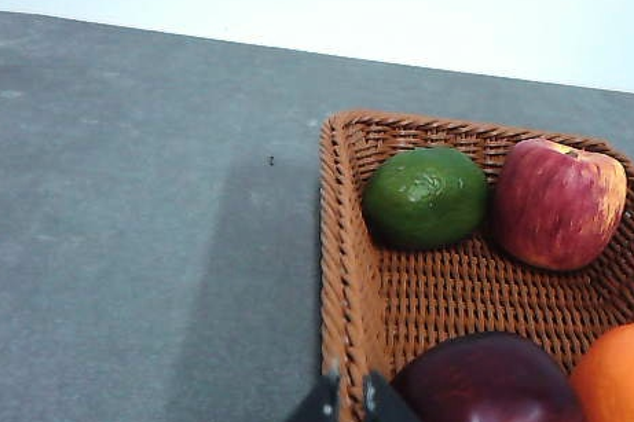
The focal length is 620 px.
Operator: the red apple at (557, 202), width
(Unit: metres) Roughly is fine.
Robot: Approx. 0.07 metres
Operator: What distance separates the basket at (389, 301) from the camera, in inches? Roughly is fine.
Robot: Approx. 13 inches
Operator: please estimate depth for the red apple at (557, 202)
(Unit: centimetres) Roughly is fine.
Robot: Approx. 33 centimetres
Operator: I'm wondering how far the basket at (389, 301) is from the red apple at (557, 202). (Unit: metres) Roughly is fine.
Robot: Approx. 0.10 metres
